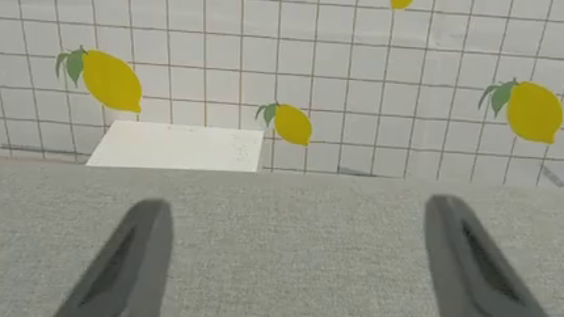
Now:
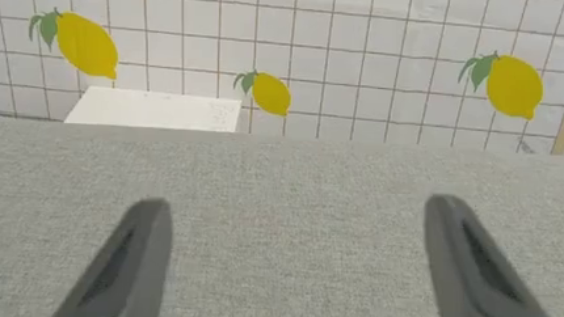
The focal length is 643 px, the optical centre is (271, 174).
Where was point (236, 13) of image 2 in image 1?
[257, 47]
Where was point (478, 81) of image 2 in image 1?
[498, 107]
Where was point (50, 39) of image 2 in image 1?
[76, 76]
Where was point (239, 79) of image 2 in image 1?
[261, 110]
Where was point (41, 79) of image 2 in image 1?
[67, 114]
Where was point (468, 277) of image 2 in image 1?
on the gripper
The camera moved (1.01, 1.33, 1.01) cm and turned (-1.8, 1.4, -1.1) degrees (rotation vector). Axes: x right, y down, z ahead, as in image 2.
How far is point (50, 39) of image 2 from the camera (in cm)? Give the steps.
Same point in image 1: (76, 76)
Lens distortion: small
Without the rotation = (76, 76) rotated by (1.8, -1.4, 1.1) degrees = (60, 50)
Disparity in y = 50 − 39 = 11 px
Pixels from centre = 50 − 174 = -124 px
Depth = (focal length × move down − pixels from centre × move ahead) / disparity = (643 × 1.33 − (-124) × 1.01) / 11 = (855.19 − (-125.24)) / 11 = 980.43 / 11 = 89.1 cm
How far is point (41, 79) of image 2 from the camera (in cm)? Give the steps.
Same point in image 1: (67, 114)
Lens distortion: small
Without the rotation = (67, 114) rotated by (1.8, -1.4, 1.1) degrees = (50, 89)
Disparity in y = 89 − 79 = 10 px
Pixels from centre = 89 − 174 = -85 px
Depth = (focal length × move down − pixels from centre × move ahead) / disparity = (643 × 1.33 − (-85) × 1.01) / 10 = (855.19 − (-85.85)) / 10 = 941.04 / 10 = 94.1 cm
